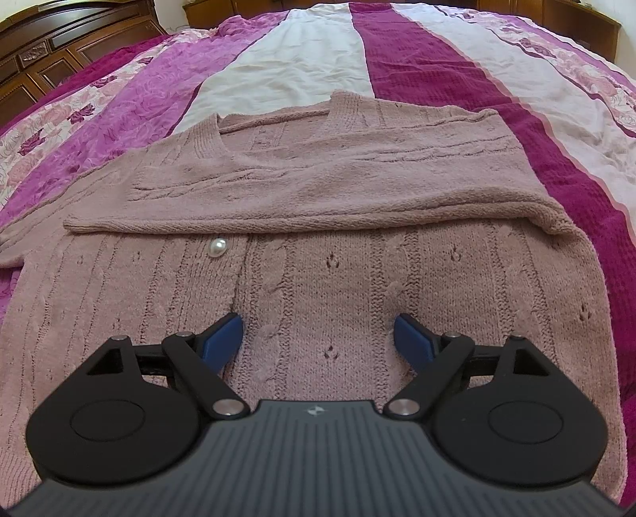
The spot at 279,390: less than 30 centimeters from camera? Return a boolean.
true
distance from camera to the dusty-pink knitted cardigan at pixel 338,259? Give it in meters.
0.163 meters
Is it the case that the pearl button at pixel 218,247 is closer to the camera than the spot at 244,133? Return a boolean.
true
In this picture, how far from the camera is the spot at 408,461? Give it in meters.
0.040 meters
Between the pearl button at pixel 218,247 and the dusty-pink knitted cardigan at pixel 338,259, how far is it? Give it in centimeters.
7.4 centimeters
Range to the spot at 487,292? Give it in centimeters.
13.4 centimeters
